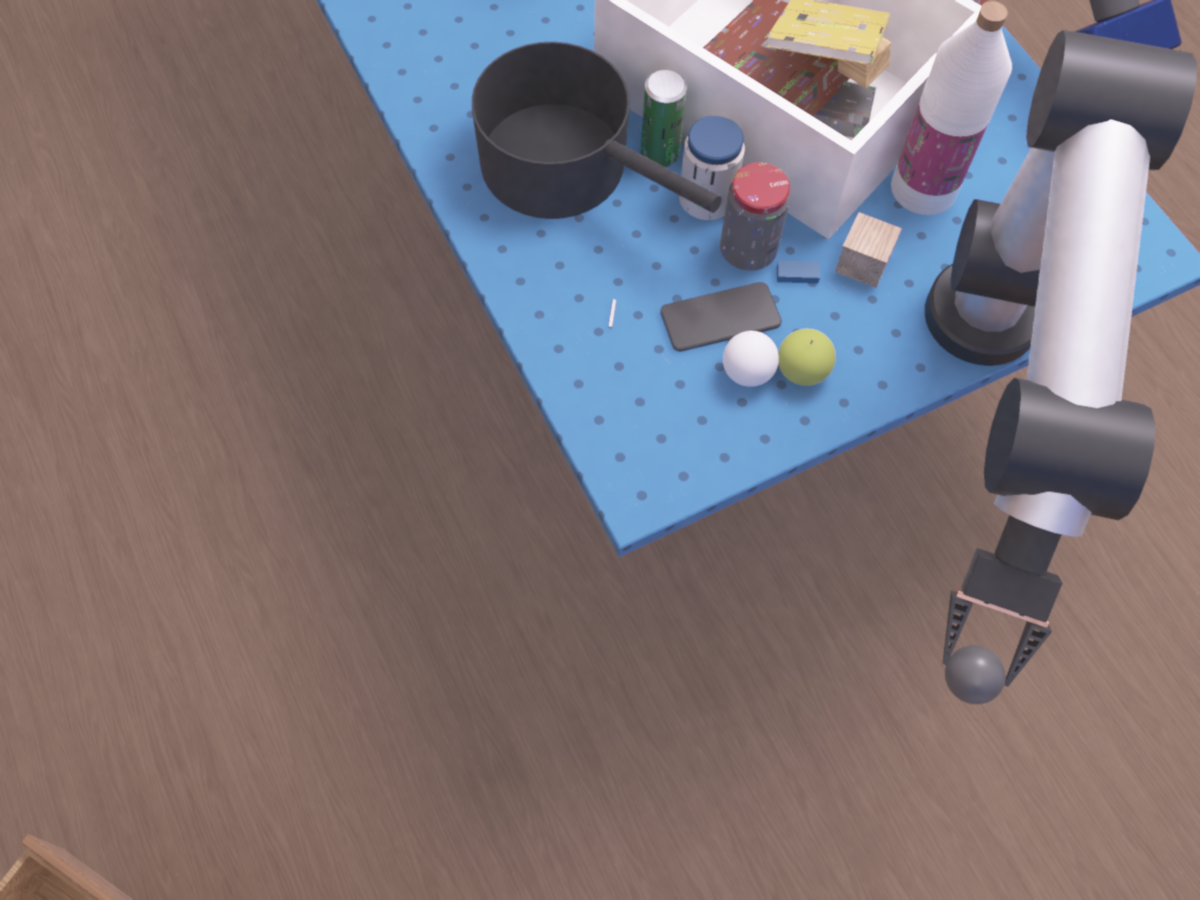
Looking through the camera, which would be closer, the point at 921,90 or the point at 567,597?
the point at 921,90

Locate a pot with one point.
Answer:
[559,125]

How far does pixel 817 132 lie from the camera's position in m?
1.481

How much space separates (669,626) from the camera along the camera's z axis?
2043mm

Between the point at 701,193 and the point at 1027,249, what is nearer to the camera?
the point at 1027,249

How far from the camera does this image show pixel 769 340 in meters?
1.481

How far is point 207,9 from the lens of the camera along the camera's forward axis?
103.57 inches

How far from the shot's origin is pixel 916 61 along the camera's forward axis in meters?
1.693

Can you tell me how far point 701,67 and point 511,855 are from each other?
3.838ft

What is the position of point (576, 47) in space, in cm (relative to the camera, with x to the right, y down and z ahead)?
(-3.0, -52.1, 160.7)

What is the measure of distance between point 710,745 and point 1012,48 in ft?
3.718

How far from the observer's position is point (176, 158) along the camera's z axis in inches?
96.65

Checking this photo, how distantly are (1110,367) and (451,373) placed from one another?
1.350 metres

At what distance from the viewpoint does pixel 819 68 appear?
1611mm

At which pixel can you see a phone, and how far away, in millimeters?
[720,316], 1553 millimeters

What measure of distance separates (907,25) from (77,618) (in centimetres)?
156.8

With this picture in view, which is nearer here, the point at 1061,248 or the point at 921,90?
the point at 1061,248

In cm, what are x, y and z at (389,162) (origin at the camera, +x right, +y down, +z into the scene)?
(-41.7, -56.9, 245.8)

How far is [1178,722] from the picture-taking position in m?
1.985
